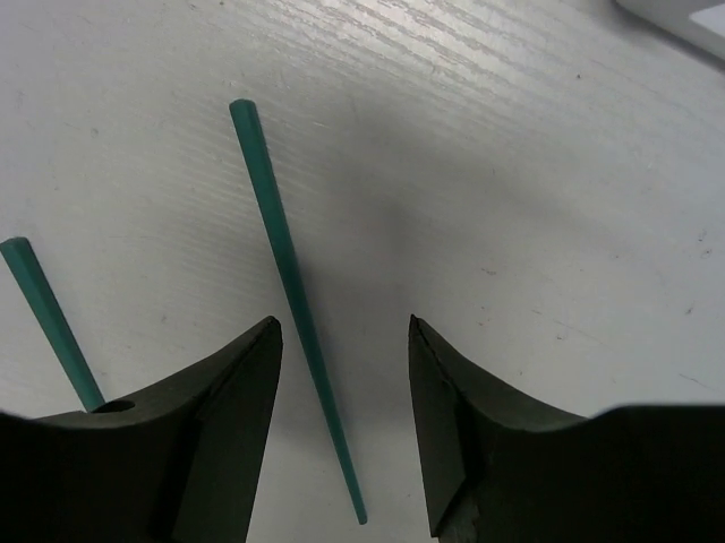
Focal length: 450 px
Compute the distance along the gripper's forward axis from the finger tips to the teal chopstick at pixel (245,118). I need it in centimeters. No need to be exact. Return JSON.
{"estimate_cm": 5}
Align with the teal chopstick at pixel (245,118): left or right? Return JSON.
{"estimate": "left"}
